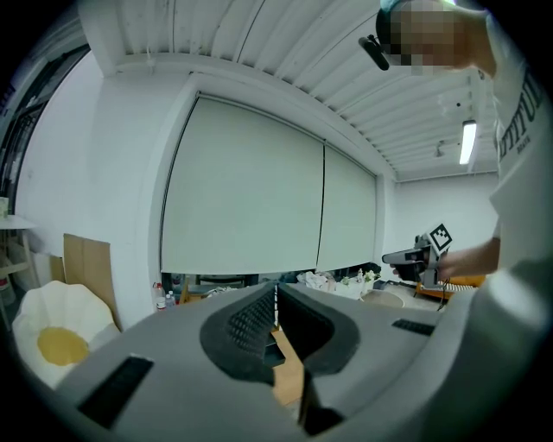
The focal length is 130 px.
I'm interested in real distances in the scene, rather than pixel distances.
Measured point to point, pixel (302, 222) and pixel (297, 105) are 1.43 m apart.
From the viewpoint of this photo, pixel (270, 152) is 1.39 m away.
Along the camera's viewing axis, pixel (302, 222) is 1.60 m out.
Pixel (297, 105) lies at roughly 1.23 m from the camera.
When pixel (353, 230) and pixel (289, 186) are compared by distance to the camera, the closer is pixel (289, 186).
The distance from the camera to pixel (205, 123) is 1.05 m.
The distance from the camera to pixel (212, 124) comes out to 1.09 m.
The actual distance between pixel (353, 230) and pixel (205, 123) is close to 2.64 m.
